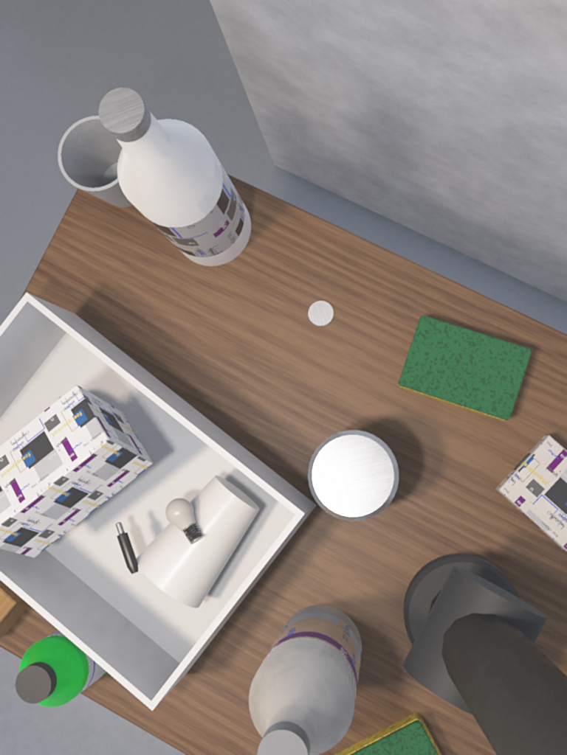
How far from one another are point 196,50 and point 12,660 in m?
1.120

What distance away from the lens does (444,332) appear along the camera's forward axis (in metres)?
0.810

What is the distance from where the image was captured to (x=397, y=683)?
2.673ft

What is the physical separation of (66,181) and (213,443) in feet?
3.360

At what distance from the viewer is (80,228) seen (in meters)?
0.886

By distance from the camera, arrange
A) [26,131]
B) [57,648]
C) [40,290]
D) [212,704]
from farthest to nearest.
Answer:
1. [26,131]
2. [40,290]
3. [212,704]
4. [57,648]

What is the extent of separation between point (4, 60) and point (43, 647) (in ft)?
4.078

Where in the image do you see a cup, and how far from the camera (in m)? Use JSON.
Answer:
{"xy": [92, 160], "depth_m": 0.855}

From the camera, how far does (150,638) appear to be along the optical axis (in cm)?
84.0

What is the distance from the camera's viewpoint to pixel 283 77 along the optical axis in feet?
3.681

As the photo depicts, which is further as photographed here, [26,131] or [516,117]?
[26,131]

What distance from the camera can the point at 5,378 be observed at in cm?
82.6

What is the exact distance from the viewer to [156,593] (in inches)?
33.23

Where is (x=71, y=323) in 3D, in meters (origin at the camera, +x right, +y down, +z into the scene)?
(-0.186, -0.048, 0.788)

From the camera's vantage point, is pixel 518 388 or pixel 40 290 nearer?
pixel 518 388

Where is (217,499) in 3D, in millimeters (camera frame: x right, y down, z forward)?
(-58, 107, 783)

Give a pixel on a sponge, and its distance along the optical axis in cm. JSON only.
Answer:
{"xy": [464, 368], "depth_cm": 80.5}

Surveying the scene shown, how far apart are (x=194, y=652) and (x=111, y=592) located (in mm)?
160

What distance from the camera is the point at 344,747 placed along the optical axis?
81.5cm
